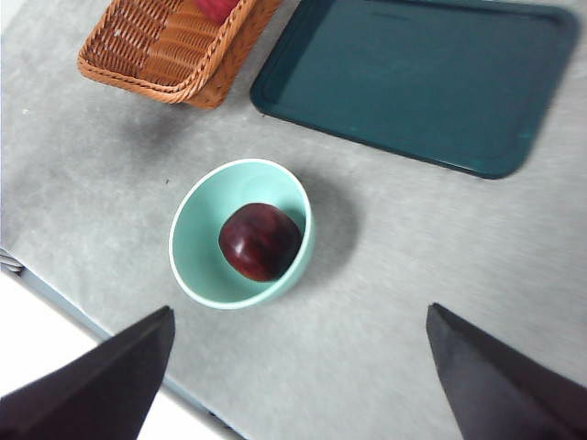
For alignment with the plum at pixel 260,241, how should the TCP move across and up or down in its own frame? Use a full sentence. Aligning the claw with the plum at pixel 260,241 in the gripper's frame takes 0.030 m to the left and 0.054 m down.
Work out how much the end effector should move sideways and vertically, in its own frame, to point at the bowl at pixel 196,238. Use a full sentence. In gripper coordinates, pointing the fingers straight at the bowl at pixel 196,238 calls for a shift of 0.088 m to the left and 0.069 m down.
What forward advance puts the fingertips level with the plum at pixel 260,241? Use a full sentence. In the pointing direction, the distance still to close between the jaws and the plum at pixel 260,241 is 0.174 m.
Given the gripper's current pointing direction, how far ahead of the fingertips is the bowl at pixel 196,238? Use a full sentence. The axial distance from the jaws to the bowl at pixel 196,238 is 0.214 m.
